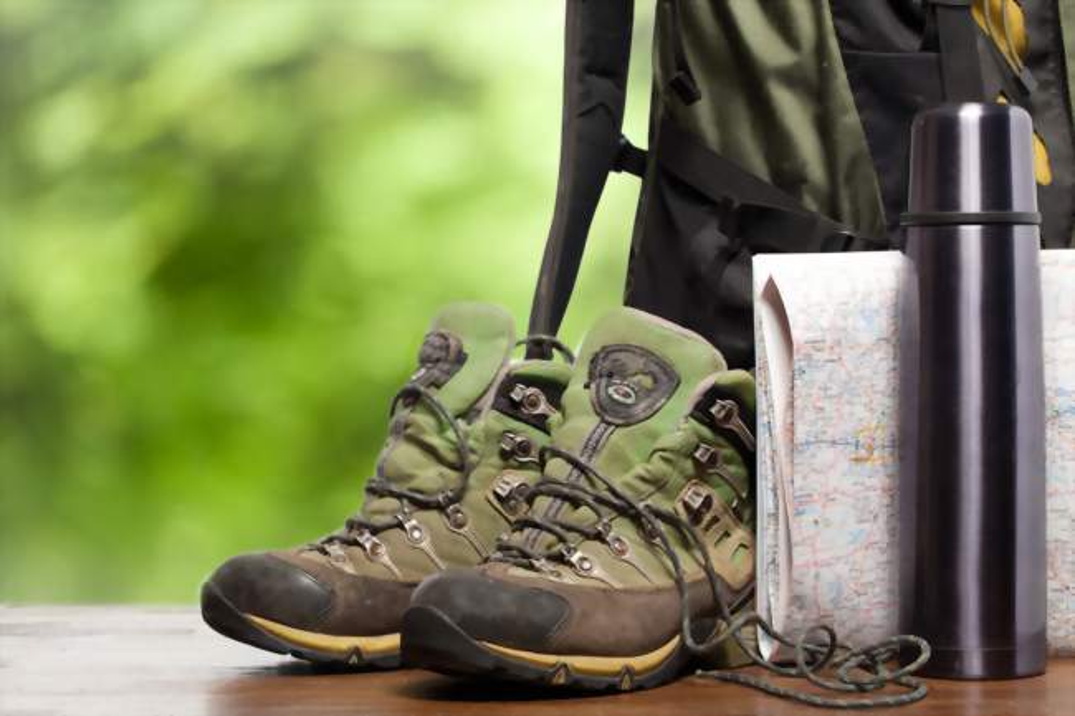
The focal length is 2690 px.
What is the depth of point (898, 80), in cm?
160.5
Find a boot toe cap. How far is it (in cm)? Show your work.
Pixel: (495, 607)
Edges: (417, 589), (563, 624)
Apparent size = √((563 − 417)² + (624 − 589)²) = 150 px
True size ≈ 7.5 cm
Distance = focal length × true size ÷ apparent size = 2690 × 7.5 ÷ 150 = 134.5 cm
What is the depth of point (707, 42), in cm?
161.9
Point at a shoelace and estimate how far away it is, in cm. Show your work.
Pixel: (731, 622)
Edges: (530, 493), (913, 701)
Apparent size = √((913 − 530)² + (701 − 493)²) = 436 px
True size ≈ 23.4 cm
Distance = focal length × true size ÷ apparent size = 2690 × 23.4 ÷ 436 = 144.4 cm
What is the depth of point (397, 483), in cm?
152.2
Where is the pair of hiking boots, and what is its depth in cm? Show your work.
Pixel: (530, 516)
Edges: (212, 625), (753, 437)
Apparent size = √((753 − 212)² + (625 − 437)²) = 573 px
True size ≈ 31.4 cm
Distance = focal length × true size ÷ apparent size = 2690 × 31.4 ÷ 573 = 147.4 cm
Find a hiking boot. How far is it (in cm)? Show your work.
Pixel: (616, 528)
Edges: (516, 677), (721, 359)
Apparent size = √((721 − 516)² + (677 − 359)²) = 378 px
True size ≈ 20.5 cm
Distance = focal length × true size ÷ apparent size = 2690 × 20.5 ÷ 378 = 145.9 cm
